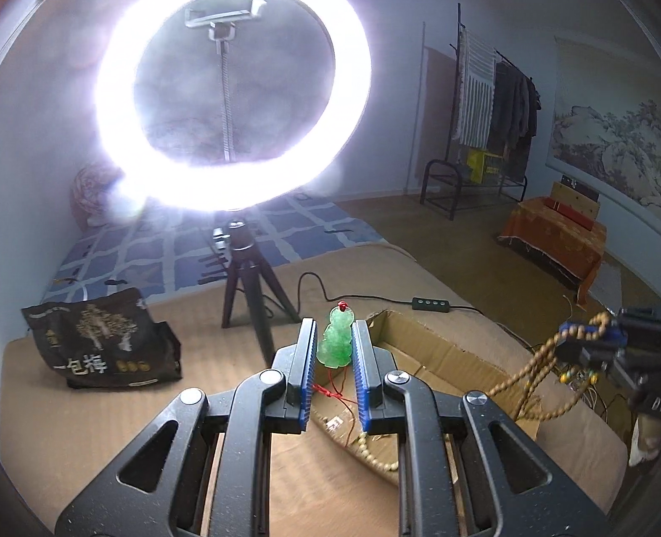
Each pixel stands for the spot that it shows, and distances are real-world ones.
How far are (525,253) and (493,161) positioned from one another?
0.923 m

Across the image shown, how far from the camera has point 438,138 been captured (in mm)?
1933

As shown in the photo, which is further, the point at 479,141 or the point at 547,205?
the point at 479,141

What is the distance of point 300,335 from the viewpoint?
0.106 meters

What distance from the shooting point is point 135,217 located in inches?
29.39

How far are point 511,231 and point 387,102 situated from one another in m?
1.222

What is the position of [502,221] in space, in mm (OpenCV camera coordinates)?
(1420, -377, 1778)

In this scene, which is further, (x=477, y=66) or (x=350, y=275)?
(x=477, y=66)

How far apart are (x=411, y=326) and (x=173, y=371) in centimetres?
32.0

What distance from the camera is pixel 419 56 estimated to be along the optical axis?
1412mm

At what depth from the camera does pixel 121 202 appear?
2.320ft

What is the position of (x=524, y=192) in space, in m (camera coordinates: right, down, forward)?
(2.173, -0.831, 2.210)

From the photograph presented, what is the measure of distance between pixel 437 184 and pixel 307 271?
2114mm

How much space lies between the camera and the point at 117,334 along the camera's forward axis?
0.737ft

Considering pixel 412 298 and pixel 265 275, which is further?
pixel 412 298

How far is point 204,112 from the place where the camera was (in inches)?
6.98

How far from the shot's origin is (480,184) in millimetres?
1772
